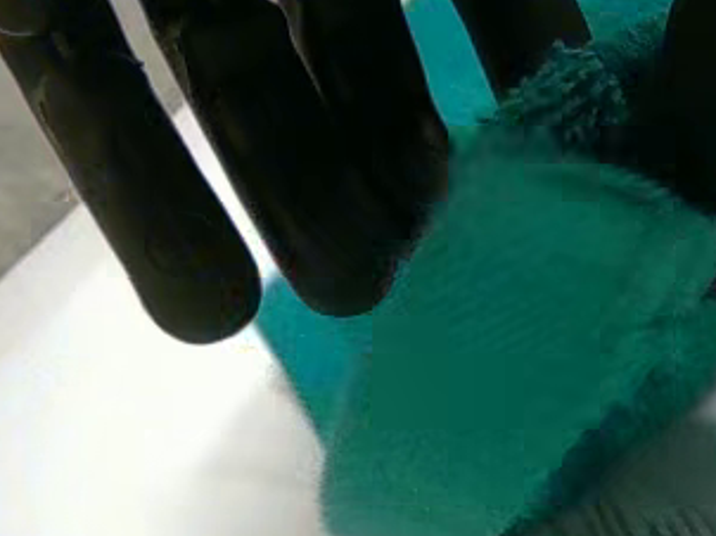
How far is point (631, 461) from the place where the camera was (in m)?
0.150

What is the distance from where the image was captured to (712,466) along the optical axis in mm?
140

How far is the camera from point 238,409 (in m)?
0.244

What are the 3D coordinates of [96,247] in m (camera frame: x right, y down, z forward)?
(-0.129, -0.009, 0.480)

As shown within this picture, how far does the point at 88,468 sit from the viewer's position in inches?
10.71

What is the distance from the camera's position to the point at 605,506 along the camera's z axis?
0.480 feet

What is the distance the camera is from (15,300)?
508 mm

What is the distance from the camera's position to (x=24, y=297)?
49.5 centimetres

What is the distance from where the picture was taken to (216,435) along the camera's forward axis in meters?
0.241

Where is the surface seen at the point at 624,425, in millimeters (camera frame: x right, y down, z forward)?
(45, 26, 152)

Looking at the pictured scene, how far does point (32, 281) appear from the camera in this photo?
51.9 centimetres
